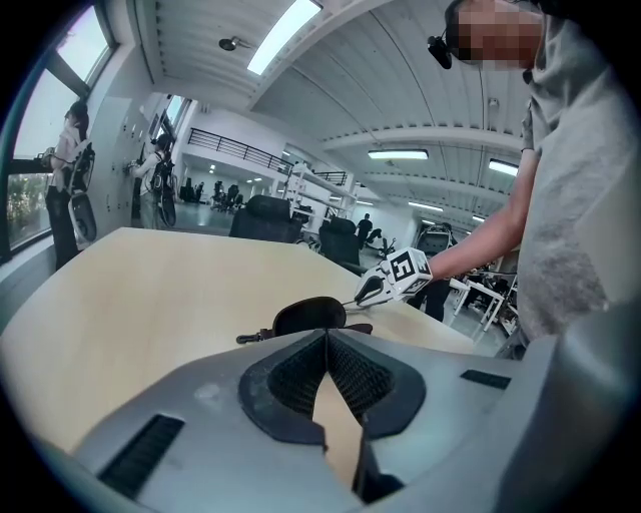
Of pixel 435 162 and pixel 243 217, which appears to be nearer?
pixel 243 217

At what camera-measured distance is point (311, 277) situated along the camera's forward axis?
1.796ft

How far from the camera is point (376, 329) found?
13.40 inches

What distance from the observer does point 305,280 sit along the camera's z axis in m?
0.507

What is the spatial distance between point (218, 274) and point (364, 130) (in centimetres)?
331.3

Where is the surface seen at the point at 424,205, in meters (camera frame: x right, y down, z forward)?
(3.155, -1.575, 4.138)

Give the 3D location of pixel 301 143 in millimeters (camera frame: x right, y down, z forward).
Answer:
(-527, -2695, 3132)

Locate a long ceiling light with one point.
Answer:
(284, 35)

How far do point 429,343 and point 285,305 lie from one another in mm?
379

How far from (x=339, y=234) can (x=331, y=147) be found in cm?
283.4

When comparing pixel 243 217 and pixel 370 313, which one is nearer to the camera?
pixel 370 313

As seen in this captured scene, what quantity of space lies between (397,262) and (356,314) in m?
0.180

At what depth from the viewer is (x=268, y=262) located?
0.556m

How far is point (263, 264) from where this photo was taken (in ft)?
1.722

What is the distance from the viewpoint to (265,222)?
3.440 feet

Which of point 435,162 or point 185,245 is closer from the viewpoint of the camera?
point 185,245

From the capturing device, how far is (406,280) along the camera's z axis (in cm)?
27.7

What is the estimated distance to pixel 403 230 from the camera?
4.432 metres
